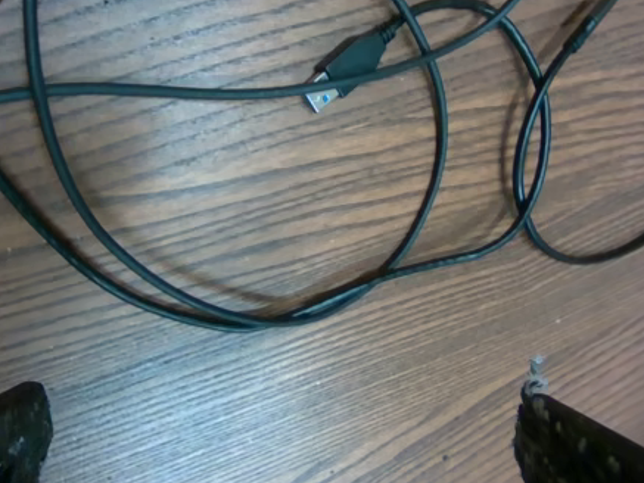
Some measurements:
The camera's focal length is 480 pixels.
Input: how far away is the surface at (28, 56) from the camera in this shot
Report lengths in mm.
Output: Maybe 156 millimeters.
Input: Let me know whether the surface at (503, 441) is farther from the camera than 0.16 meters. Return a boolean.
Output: True
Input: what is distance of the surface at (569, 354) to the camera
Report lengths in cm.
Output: Approximately 31.1 centimeters.
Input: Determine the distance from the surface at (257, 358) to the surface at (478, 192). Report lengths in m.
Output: 0.139 meters or so.
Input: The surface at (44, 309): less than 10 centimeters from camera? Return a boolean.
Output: False
